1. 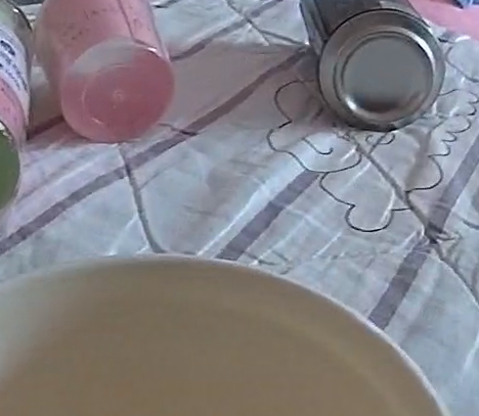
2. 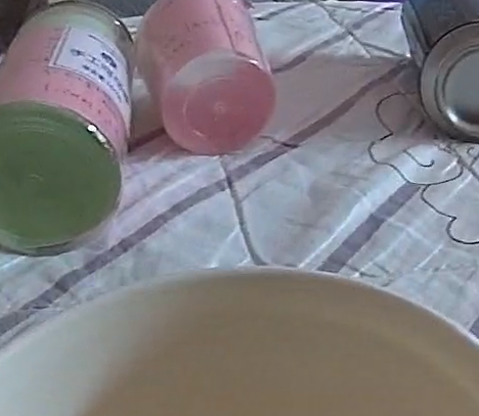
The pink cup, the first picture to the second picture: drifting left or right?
Right

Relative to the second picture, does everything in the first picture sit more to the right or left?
Left

